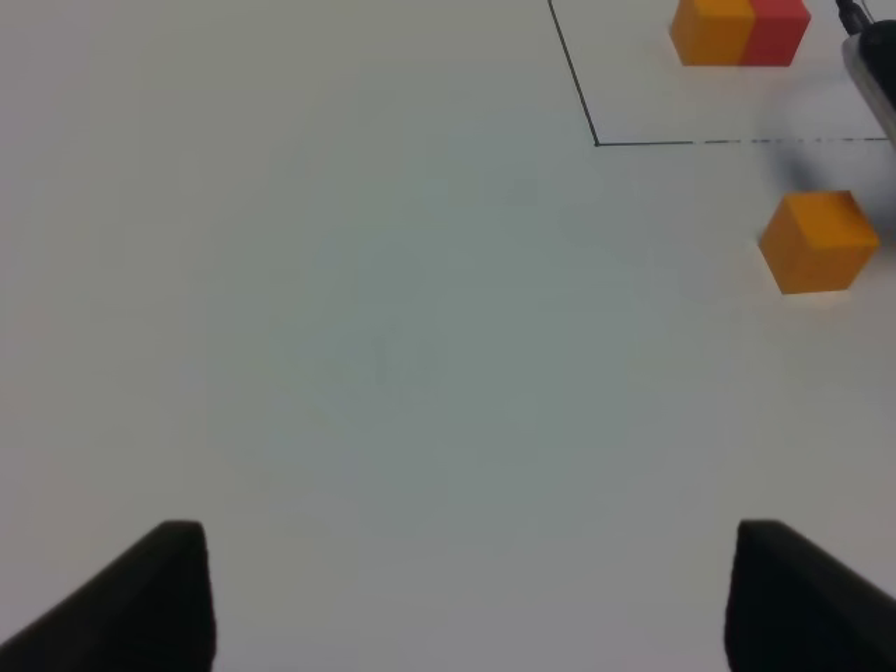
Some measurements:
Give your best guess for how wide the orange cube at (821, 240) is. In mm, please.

51 mm

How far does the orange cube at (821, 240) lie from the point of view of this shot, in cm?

37.0 cm

